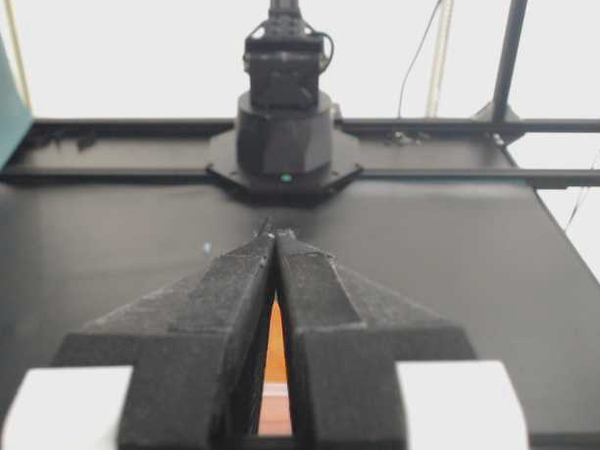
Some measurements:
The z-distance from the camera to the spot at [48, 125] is 81.9 centimeters.
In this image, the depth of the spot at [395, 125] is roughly 83.4 centimeters.
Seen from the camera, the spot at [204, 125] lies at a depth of 82.7 centimeters.
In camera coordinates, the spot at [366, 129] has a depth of 83.4 centimeters.
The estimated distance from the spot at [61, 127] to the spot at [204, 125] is 19.0 centimeters.
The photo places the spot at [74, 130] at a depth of 82.2 centimeters.
